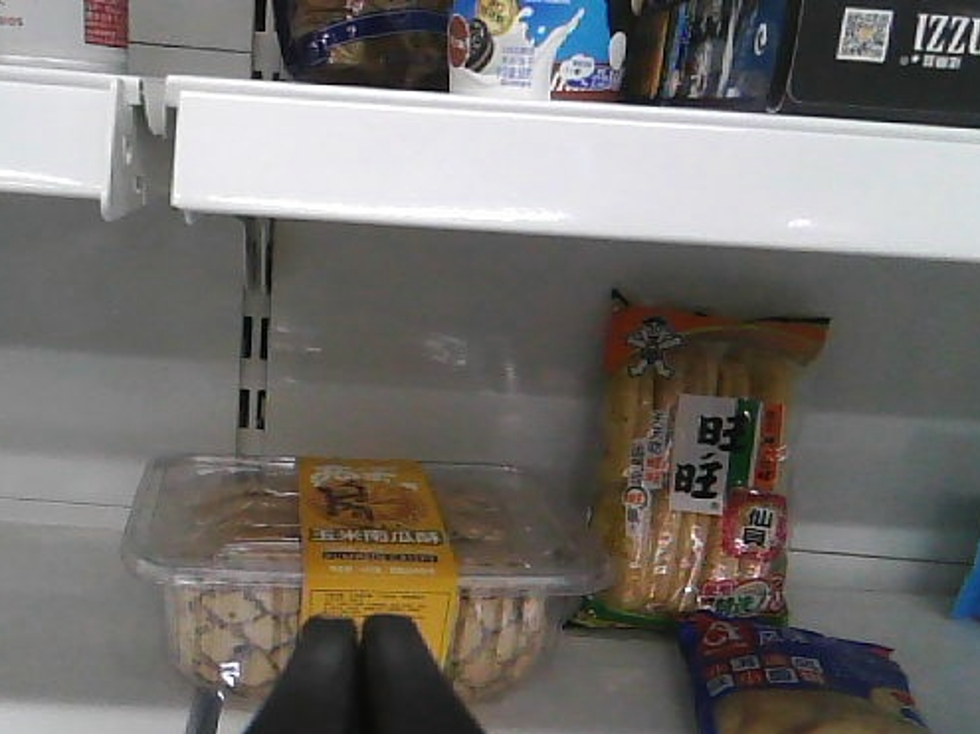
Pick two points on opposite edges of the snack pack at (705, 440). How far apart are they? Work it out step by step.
True size: about 17.9 cm
Opposite edges: (689, 612), (718, 317)
Size in pixels = sqrt((718 - 689)^2 + (612 - 317)^2) = 296 px
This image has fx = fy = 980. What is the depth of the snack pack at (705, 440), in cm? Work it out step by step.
Distance = focal length * true size / size in pixels = 980 * 17.9 / 296 = 59.3 cm
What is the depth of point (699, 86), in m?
0.323
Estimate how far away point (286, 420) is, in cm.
65.4
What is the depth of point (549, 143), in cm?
23.4
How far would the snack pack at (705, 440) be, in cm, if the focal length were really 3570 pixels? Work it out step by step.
Distance = focal length * true size / size in pixels = 3570 * 17.9 / 296 = 215.9 cm
